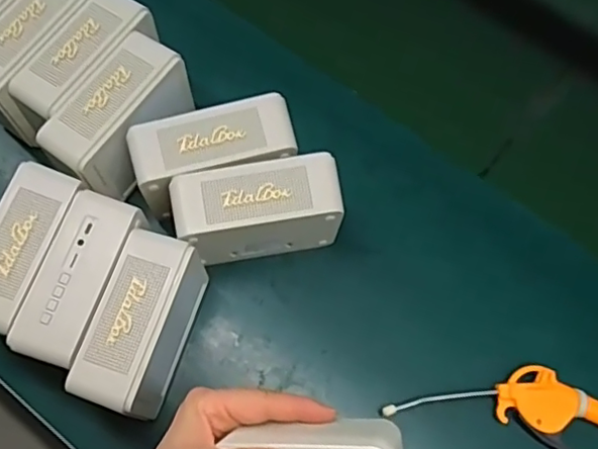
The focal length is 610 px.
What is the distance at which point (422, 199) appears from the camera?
0.61m

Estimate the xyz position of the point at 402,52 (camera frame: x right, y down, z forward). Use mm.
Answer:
(104, -173, 628)

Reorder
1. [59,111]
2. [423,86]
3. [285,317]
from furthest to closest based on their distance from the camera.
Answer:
[423,86] → [285,317] → [59,111]

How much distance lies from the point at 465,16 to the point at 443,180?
16.5cm

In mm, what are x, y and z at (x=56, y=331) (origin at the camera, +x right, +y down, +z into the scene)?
(-183, 80, 444)

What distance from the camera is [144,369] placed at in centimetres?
44.1

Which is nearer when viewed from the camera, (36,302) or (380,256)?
(36,302)

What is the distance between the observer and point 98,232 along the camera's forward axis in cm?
47.3

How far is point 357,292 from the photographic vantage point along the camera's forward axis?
577 mm

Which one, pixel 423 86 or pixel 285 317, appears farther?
pixel 423 86

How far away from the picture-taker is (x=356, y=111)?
633mm

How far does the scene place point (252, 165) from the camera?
50.1cm

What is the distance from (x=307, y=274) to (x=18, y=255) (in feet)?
0.84

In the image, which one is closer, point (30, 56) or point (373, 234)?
point (30, 56)

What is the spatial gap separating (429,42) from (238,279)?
0.30 meters

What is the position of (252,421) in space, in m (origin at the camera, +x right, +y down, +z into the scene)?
(-0.027, 0.115, 0.350)

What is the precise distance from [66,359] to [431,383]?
0.31 metres

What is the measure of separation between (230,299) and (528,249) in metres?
0.29

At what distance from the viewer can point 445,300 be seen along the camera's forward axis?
22.64 inches

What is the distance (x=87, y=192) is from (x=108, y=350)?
132 millimetres

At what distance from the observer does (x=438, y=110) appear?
0.64 metres

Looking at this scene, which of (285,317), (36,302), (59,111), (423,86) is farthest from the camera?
(423,86)

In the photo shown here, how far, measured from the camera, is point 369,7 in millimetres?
614
